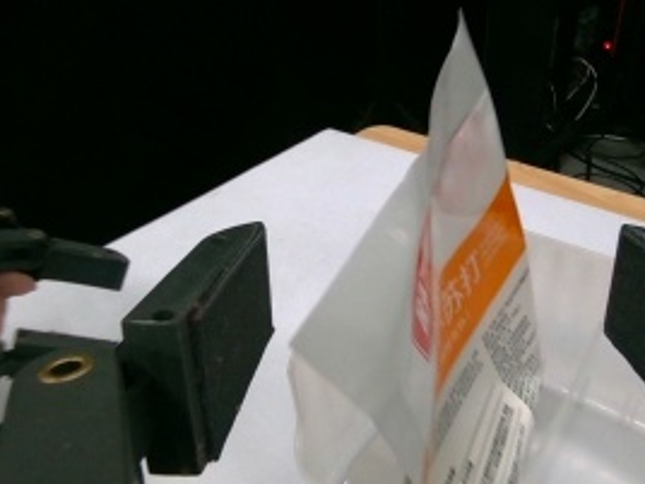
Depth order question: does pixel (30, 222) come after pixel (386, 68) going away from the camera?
No.
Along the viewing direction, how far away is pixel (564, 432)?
It's about 25.3 cm away.
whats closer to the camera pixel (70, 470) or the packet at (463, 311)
Pixel (70, 470), I think.
